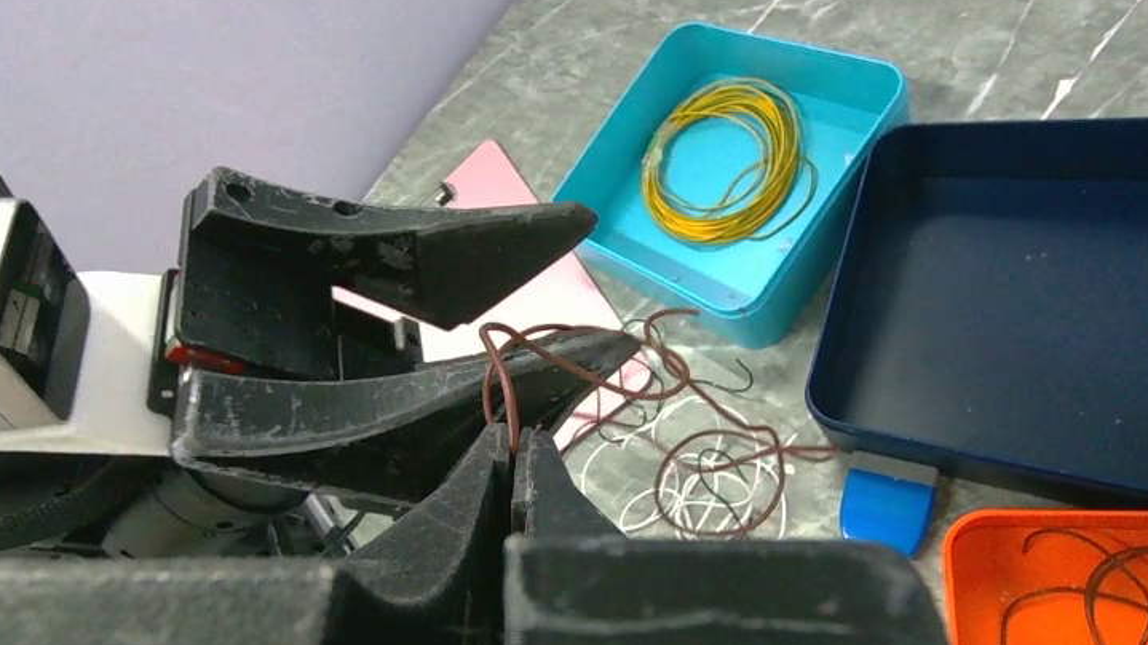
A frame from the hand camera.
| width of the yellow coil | 12 centimetres. |
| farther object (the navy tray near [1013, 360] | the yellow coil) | The yellow coil. |
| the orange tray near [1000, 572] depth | 34 centimetres. |
